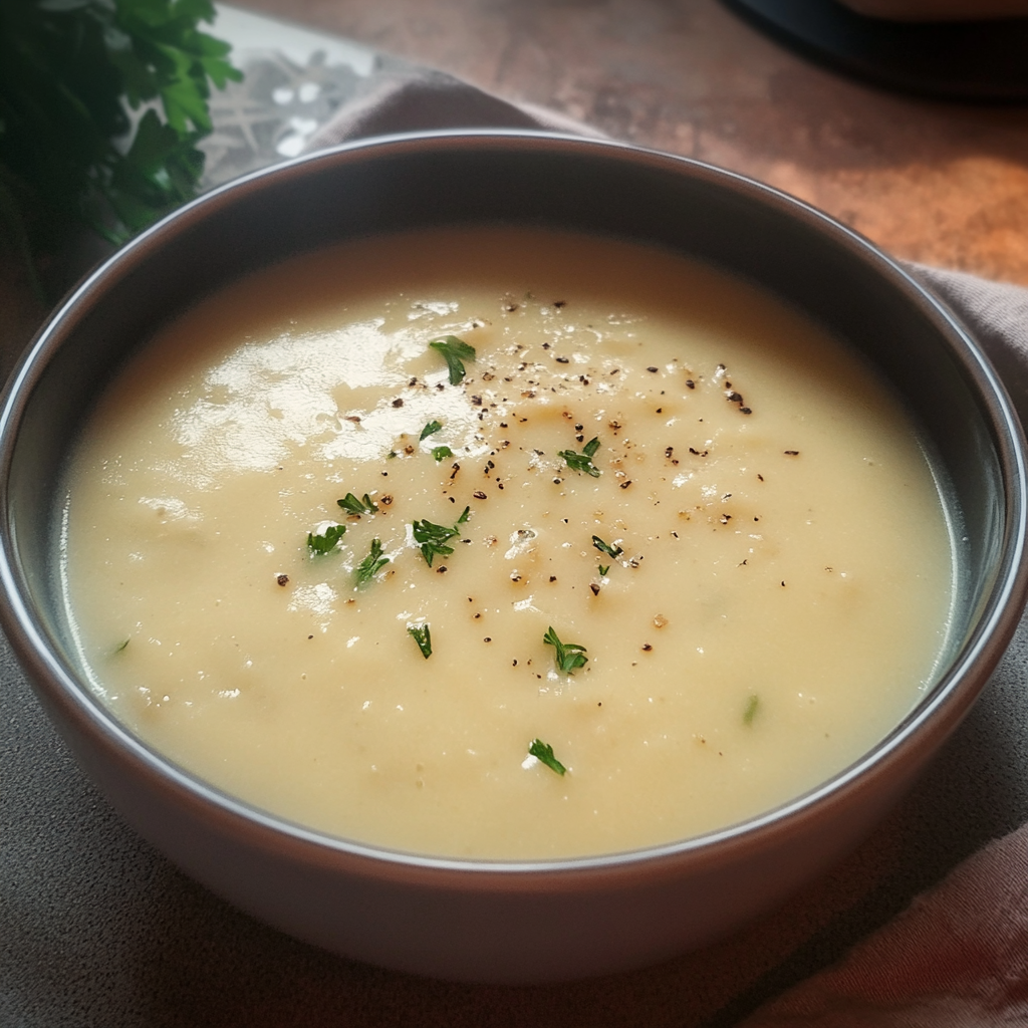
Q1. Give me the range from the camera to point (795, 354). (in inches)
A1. Point (795, 354) sits about 12.9 inches away.

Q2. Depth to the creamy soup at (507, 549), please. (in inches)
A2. Somewhere near 11.3 inches.

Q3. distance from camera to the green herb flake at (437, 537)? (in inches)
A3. The depth is 11.2 inches.

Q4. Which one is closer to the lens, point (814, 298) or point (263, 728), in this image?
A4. Point (263, 728) sits closer.

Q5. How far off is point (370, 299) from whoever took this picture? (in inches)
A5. About 13.3 inches from the camera.

